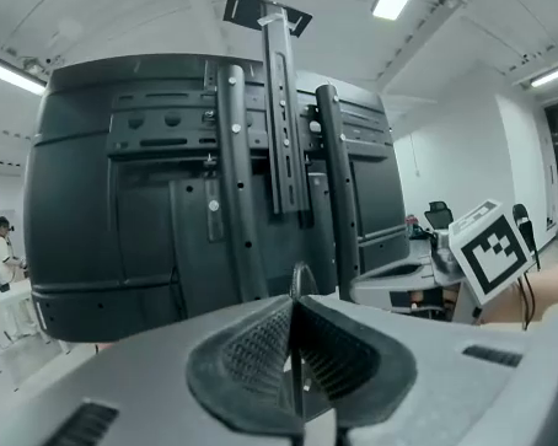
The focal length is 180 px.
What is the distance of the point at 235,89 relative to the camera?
10.44 inches

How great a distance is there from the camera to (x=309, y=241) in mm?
410

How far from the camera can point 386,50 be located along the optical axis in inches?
57.22

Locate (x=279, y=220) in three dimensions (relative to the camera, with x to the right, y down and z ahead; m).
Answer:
(0.001, -0.005, 0.391)

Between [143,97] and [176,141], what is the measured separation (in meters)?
0.110

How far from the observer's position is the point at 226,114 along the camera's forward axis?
0.265m

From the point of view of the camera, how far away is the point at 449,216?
7.486ft

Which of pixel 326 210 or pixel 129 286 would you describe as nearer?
pixel 129 286

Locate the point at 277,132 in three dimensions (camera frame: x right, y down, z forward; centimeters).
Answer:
(-0.6, -17.6, 33.9)

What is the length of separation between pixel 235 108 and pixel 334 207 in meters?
0.256

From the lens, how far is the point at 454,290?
12.8 centimetres

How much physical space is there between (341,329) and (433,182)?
4.151 meters

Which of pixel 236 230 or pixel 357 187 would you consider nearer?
pixel 236 230

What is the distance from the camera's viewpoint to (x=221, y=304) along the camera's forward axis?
344 millimetres

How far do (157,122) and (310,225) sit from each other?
360 mm

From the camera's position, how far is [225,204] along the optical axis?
27.9 cm

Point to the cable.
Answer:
(298, 277)

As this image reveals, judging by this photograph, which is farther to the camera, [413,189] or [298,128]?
[413,189]
